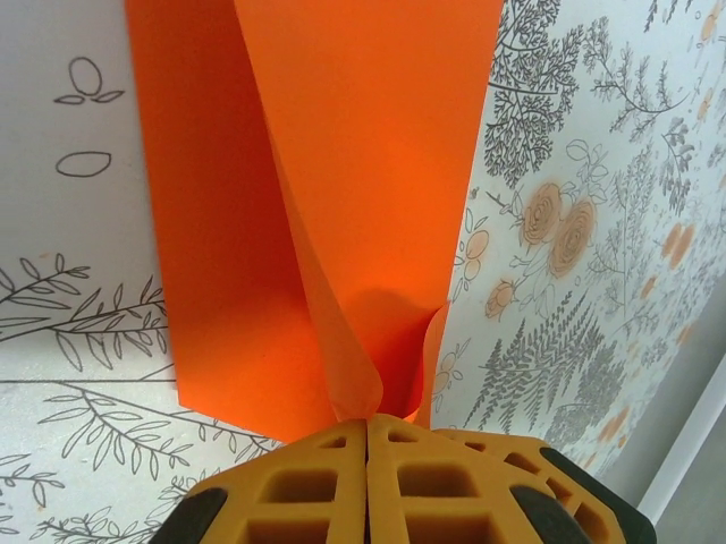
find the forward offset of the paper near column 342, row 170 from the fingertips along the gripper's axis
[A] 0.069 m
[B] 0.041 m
B
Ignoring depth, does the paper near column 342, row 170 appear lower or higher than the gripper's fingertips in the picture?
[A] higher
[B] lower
A
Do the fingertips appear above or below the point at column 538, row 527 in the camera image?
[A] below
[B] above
B
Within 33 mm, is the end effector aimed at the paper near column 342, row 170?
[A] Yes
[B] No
B
